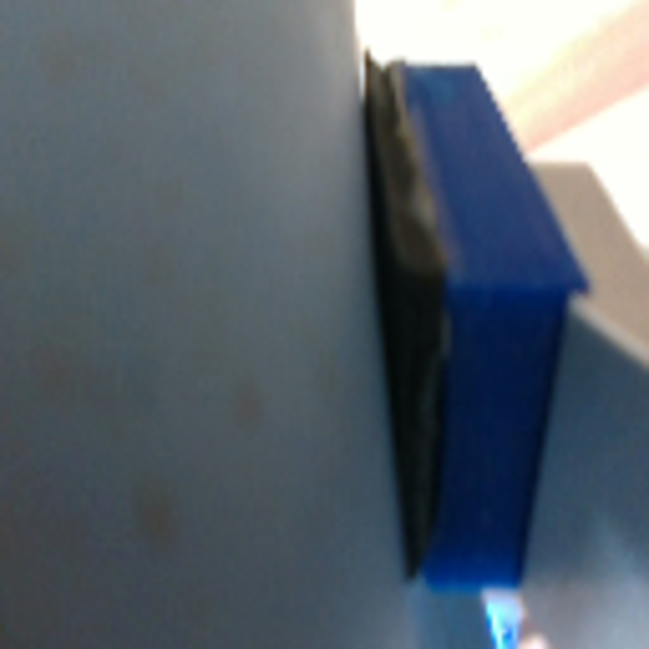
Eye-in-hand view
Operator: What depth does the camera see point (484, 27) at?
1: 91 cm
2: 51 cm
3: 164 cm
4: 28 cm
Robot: 4
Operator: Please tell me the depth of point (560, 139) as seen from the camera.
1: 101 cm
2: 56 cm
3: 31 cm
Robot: 3
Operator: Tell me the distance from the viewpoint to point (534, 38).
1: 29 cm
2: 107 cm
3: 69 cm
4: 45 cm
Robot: 1
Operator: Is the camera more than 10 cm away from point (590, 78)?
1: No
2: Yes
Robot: 2
